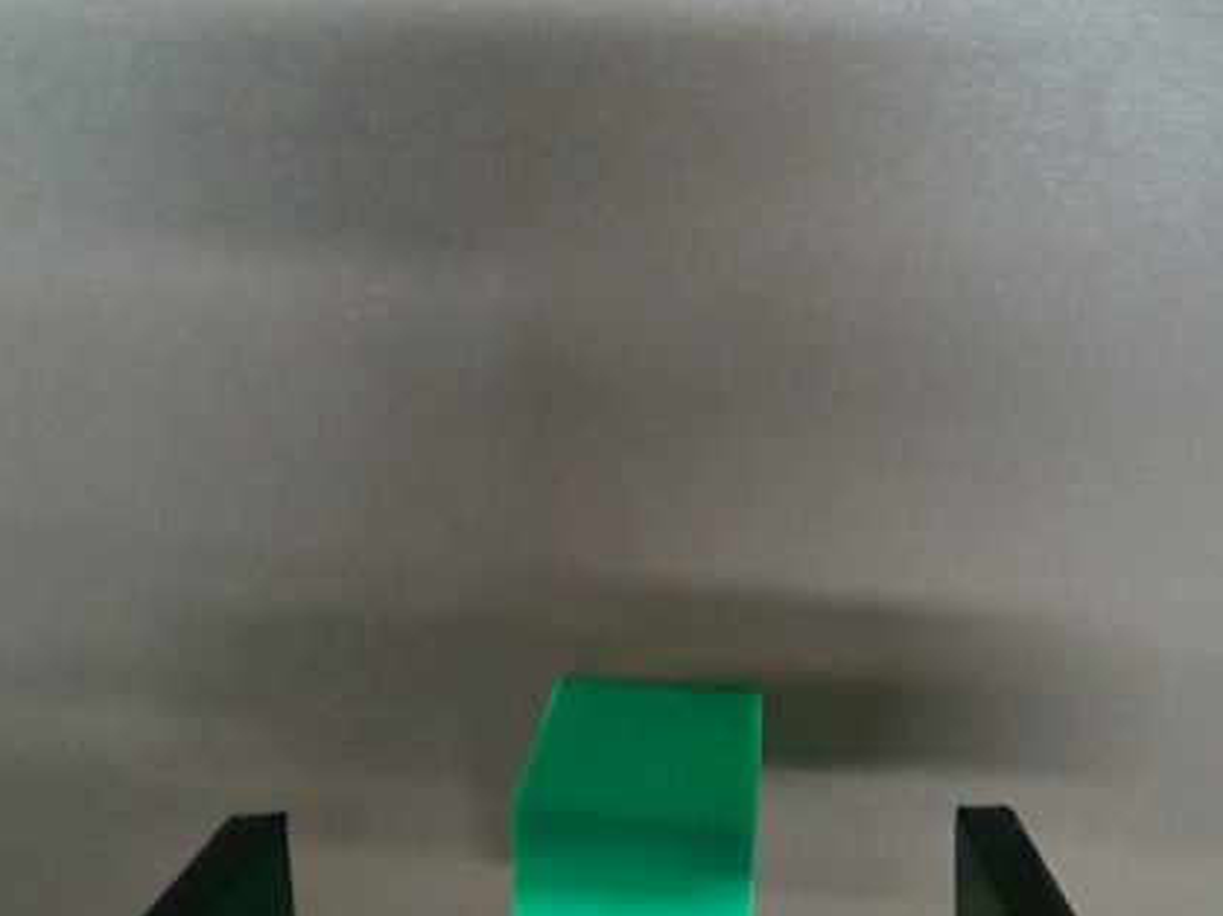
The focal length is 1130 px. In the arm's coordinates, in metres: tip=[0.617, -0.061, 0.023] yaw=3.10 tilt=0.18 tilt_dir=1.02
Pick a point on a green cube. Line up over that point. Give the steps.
Green cube: at (637, 794)
Going straight down, the gripper lands at: (624, 829)
Error right in the picture ≈ 0.003 m
Error up in the picture ≈ 0.009 m
Picture right, in the arm's axes = (cos(yaw), sin(yaw)) = (cos(3.10), sin(3.10)) = (-0.999, 0.042)
Picture up, in the arm's axes = (-sin(yaw), cos(yaw)) = (-0.042, -0.999)
Move = error right × picture right + error up × picture up = 0.003 × (-0.999, 0.042) + 0.009 × (-0.042, -0.999) = (-0.003, -0.009) m
Target = tip + move = (0.617, -0.061) + (-0.003, -0.009) = (0.614, -0.070) m
Length of the move = √((-0.003)² + (-0.009)²) = 0.009 m
Already lined up (within 0.02 m)? 0.009 < 0.02, so yes
